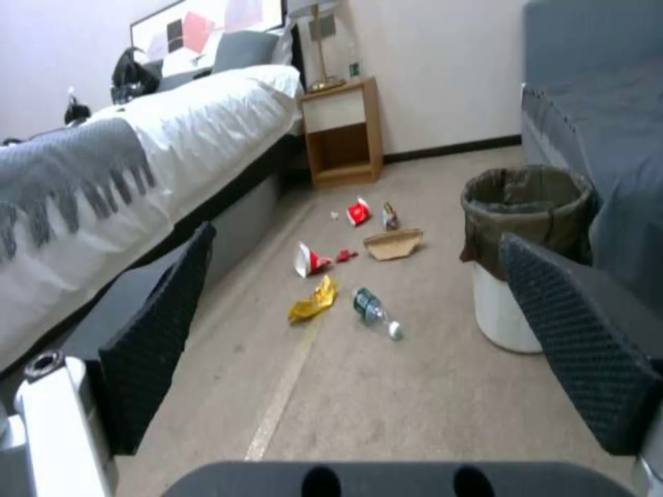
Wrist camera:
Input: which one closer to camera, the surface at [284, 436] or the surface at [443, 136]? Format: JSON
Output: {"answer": "surface at [284, 436]"}
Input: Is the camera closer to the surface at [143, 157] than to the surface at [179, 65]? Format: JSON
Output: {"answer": true}
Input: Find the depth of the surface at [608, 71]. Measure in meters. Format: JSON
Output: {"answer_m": 1.32}
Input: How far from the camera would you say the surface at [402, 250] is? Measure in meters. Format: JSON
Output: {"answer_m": 1.20}
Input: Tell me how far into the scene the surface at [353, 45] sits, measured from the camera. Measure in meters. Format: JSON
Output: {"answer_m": 2.02}
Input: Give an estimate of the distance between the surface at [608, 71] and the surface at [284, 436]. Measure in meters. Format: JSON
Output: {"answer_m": 1.58}
